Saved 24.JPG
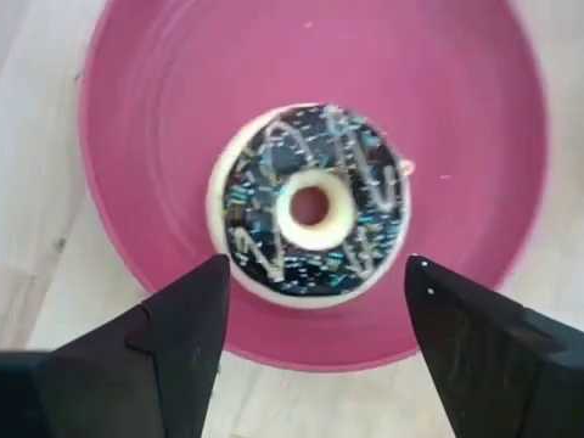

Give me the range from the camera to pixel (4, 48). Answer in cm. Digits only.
15.8
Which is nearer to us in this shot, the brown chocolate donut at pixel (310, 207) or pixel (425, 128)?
brown chocolate donut at pixel (310, 207)
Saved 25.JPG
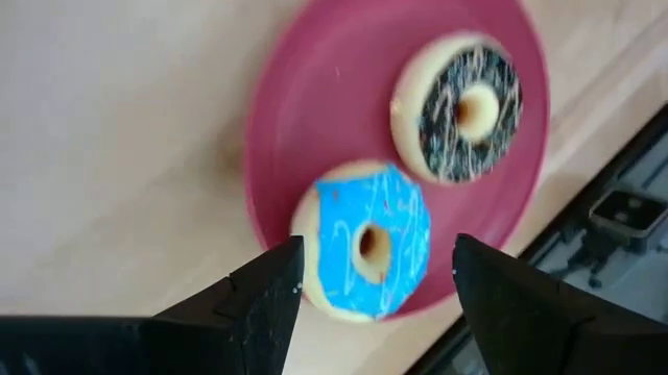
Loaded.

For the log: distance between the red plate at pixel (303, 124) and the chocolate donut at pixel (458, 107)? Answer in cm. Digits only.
8.4
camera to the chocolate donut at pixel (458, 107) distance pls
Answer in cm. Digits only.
18.1
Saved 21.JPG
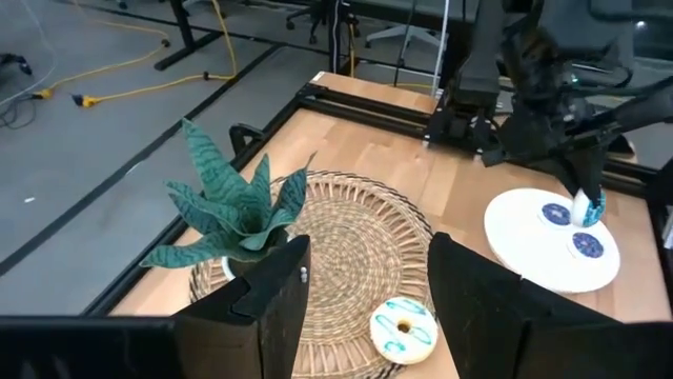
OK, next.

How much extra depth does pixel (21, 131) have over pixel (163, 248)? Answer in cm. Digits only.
201.4
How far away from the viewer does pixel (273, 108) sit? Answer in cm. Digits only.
244.3
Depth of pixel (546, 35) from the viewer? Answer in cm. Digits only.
28.2
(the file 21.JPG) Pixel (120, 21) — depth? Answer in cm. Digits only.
363.8
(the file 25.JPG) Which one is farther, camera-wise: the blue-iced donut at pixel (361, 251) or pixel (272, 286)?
blue-iced donut at pixel (361, 251)
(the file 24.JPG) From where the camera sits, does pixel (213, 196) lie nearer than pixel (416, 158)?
Yes.
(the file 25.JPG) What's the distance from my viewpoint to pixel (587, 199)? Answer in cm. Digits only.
30.0
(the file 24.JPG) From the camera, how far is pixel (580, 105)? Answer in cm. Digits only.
22.5
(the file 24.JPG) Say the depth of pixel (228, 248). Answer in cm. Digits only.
14.7
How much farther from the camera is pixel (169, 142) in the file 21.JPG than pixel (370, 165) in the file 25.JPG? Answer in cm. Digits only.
203.4
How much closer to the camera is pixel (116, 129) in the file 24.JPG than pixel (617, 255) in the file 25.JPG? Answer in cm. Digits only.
12.0
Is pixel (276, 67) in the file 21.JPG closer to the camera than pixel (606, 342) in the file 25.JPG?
No.
